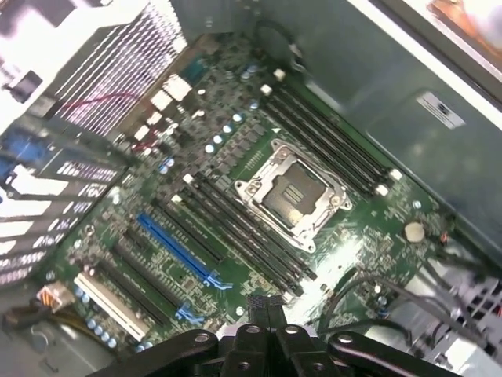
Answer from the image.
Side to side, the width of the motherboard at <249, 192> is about 0.309 m.
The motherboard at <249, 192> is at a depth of 0.303 m.
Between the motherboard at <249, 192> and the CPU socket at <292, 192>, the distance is 0.042 m.
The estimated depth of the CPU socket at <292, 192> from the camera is 0.305 m.
